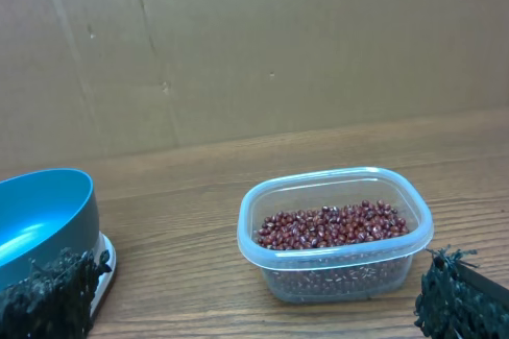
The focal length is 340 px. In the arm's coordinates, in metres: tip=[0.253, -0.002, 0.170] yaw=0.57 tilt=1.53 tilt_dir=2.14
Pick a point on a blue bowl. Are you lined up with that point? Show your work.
Blue bowl: at (28, 217)
Where the gripper would land if lowered vertically: below the image
Gap right in the image ≈ -0.282 m
Gap up in the image ≈ 0.229 m
Image right, in the arm's axes = (cos(yaw), sin(yaw)) = (cos(0.57), sin(0.57)) = (0.842, 0.540)
Image up, in the arm's axes = (-sin(yaw), cos(yaw)) = (-0.540, 0.842)
Move = gap right · image right + gap up · image up = -0.282 · (0.842, 0.540) + 0.229 · (-0.540, 0.842) = (-0.361, 0.041) m
New position = tip + move = (0.253, -0.002) + (-0.361, 0.041) = (-0.108, 0.039) m
Distance to move = √((-0.361)² + 0.041²) = 0.363 m
Lined up (within 0.02 m)? 0.363 ≥ 0.02, so no
